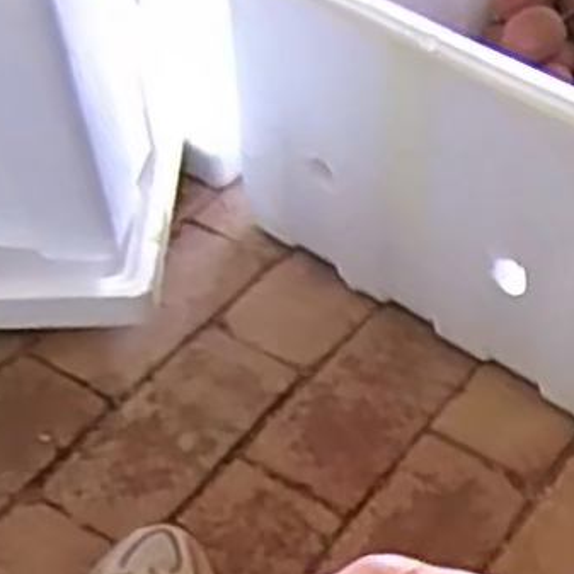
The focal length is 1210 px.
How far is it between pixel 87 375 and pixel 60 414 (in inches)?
1.97

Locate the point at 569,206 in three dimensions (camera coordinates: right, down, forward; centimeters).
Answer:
(22.2, -6.3, 93.6)

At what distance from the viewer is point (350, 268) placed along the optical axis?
117.7 cm

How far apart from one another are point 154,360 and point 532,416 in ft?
1.147

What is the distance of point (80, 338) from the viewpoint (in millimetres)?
1127

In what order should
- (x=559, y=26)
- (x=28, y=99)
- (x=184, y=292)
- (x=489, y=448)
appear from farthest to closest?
(x=559, y=26)
(x=184, y=292)
(x=489, y=448)
(x=28, y=99)

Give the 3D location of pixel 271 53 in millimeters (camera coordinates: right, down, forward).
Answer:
(-13, -208, 1087)

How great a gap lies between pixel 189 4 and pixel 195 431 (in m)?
0.493

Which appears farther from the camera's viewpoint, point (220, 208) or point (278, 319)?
point (220, 208)

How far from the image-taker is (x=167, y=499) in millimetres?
1043

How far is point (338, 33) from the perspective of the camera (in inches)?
39.87

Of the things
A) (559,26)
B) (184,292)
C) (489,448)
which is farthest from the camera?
(559,26)

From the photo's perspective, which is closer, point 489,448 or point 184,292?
point 489,448

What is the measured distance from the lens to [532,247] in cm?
99.3

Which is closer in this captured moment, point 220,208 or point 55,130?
point 55,130

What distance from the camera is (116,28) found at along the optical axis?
107.2 cm

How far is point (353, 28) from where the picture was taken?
99.2 cm

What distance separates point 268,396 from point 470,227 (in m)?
0.241

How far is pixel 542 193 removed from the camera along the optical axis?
949mm

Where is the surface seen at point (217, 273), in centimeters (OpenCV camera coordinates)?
(-6.8, -1.3, 120.2)

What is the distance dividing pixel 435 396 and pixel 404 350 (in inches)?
2.22

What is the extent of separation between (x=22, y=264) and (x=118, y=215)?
0.350 feet

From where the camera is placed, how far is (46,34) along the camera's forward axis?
3.018 ft
